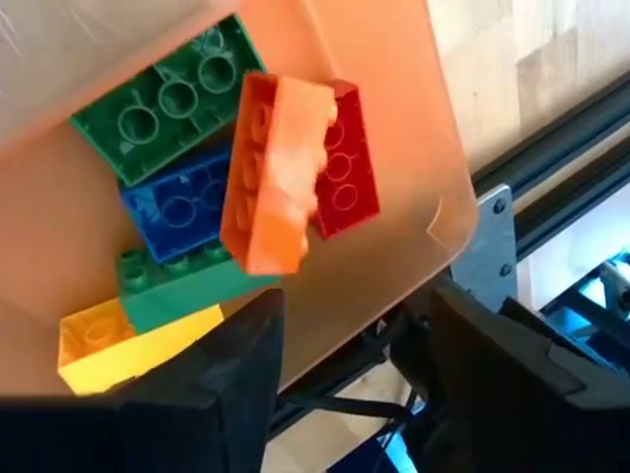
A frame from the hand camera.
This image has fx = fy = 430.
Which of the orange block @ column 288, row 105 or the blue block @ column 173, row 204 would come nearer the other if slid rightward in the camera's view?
the blue block
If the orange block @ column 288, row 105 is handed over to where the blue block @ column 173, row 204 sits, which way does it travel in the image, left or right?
left
